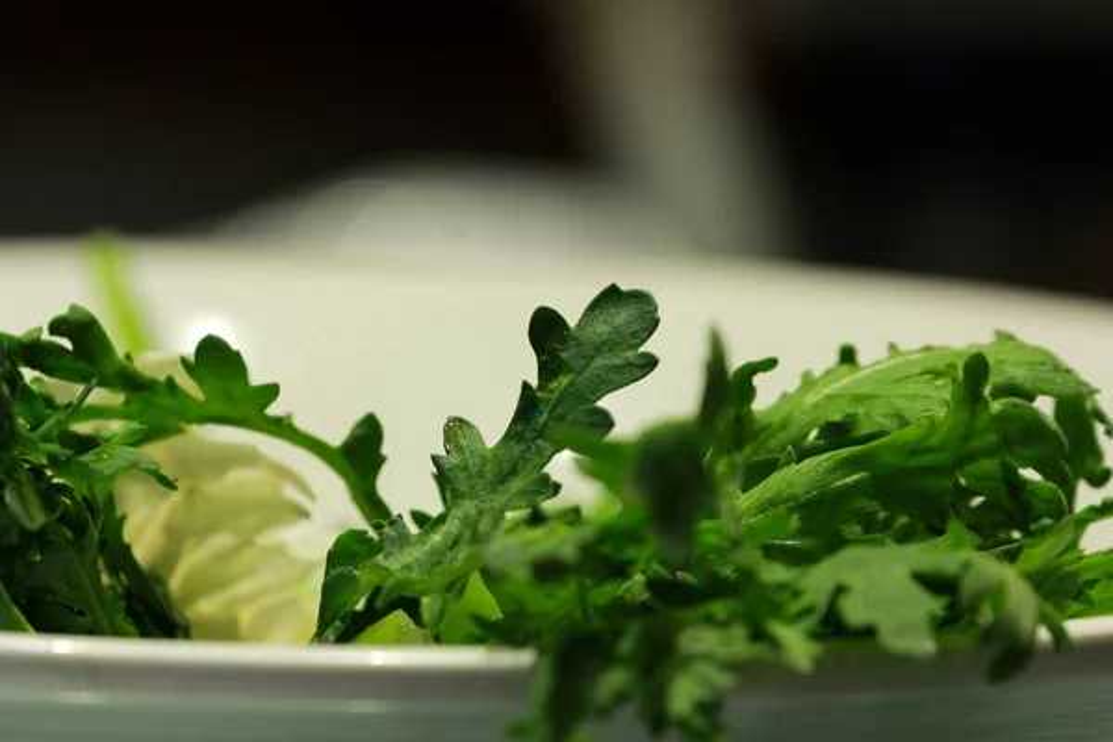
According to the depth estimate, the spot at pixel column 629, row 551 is 29 centimeters from the camera.
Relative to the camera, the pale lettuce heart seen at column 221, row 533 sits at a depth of 39 centimeters.
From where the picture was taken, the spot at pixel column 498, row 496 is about 32 centimeters away.
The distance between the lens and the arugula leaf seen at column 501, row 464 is 32 centimeters.
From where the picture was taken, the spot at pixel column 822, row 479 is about 32 centimeters away.
